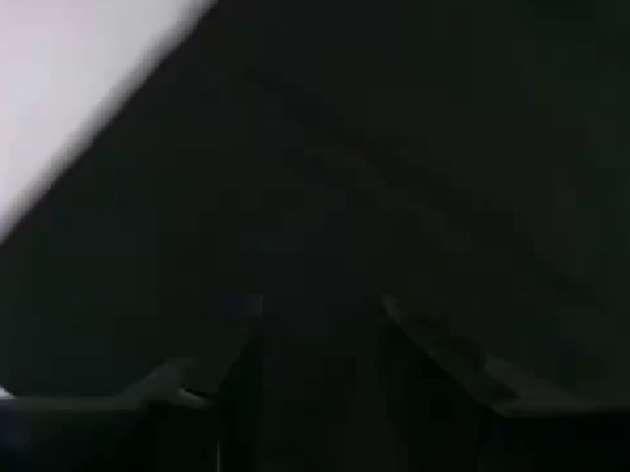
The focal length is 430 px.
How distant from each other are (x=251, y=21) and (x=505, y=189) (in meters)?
0.116

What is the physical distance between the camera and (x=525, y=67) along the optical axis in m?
0.176

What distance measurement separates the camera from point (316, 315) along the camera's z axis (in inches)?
5.79

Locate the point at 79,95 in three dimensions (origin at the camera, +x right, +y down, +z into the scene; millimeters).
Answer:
(-86, -52, 150)

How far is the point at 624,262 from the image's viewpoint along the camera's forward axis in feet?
0.540

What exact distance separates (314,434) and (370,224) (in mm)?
73

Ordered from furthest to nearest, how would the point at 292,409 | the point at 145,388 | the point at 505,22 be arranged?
the point at 505,22
the point at 292,409
the point at 145,388

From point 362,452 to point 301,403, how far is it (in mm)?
26

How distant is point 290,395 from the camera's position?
5.56 inches

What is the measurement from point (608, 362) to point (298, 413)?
0.368 ft

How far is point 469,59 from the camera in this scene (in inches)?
6.84

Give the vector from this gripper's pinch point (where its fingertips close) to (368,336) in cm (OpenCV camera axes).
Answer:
(1.6, 1.5, 3.9)

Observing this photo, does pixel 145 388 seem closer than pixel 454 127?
Yes

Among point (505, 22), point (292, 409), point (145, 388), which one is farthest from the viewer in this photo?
point (505, 22)

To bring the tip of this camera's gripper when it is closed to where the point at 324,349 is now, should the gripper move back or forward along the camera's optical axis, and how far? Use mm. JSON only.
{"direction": "forward", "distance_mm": 36}

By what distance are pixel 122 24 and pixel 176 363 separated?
0.482ft

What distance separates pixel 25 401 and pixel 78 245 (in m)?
0.119

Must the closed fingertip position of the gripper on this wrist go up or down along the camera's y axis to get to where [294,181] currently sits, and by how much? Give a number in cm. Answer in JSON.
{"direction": "up", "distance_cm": 3.9}

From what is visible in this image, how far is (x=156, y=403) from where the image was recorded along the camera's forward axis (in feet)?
0.117

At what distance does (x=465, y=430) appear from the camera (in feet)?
0.222

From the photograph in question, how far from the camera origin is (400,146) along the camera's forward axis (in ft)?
0.533

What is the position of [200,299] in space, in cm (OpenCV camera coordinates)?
(-3.9, 2.1, 14.1)

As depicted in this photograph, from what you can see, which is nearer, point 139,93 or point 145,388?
point 145,388

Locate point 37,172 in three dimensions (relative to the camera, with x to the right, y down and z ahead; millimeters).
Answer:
(-97, -22, 142)

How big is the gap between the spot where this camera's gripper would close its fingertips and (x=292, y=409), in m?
0.050

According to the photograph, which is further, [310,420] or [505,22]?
[505,22]

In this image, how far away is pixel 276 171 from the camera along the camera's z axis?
15.4 centimetres
